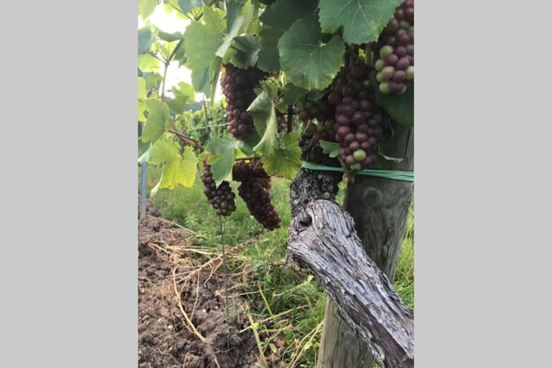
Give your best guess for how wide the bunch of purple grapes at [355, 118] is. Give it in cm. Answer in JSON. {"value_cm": 5.3}
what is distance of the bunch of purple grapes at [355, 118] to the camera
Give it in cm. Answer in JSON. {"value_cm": 59.7}
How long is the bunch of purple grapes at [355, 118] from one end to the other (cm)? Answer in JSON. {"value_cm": 11.4}
